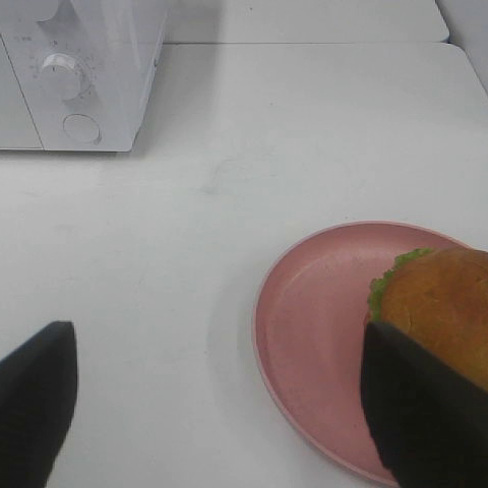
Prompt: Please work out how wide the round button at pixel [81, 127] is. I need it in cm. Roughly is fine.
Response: 3 cm wide.

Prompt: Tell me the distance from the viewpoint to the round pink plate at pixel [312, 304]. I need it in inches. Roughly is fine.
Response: About 16 in from the camera.

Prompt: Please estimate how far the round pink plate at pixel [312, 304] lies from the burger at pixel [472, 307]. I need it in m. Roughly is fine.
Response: Somewhere around 0.13 m.

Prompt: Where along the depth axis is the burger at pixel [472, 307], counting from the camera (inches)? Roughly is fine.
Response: Depth: 11 in.

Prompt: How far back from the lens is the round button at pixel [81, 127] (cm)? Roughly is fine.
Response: Close to 50 cm.

